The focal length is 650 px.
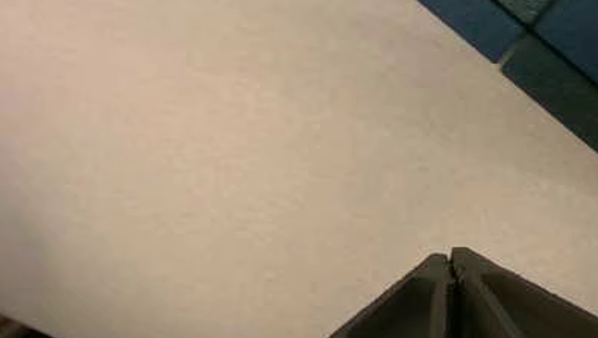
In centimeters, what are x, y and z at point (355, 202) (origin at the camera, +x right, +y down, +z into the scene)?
(2.4, 1.4, 26.8)

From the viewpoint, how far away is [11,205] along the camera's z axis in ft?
1.227

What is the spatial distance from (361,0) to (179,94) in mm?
97

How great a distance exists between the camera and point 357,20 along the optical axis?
235 millimetres

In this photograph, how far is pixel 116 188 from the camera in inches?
13.02

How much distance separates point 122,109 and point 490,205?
0.560ft

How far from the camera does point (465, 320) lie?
0.398 ft

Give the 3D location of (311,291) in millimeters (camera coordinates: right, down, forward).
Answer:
(7, 56, 300)

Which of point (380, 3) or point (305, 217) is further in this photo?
point (305, 217)

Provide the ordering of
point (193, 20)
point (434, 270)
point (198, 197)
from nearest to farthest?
point (434, 270) < point (193, 20) < point (198, 197)

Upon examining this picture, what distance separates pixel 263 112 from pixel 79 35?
9.3cm

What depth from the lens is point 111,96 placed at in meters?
0.307

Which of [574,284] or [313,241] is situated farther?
[313,241]

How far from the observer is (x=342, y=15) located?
0.237 meters

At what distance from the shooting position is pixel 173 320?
353mm

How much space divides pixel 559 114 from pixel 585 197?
107 millimetres

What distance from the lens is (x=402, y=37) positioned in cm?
22.9

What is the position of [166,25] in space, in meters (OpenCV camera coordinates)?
(-0.053, -0.059, 0.277)

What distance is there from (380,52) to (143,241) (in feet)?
0.545

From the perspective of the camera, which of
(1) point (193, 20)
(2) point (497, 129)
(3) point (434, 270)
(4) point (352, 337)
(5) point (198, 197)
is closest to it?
(4) point (352, 337)

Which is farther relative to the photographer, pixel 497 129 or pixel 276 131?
pixel 276 131

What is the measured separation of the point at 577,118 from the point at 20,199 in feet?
1.036

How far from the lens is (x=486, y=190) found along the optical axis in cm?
23.7
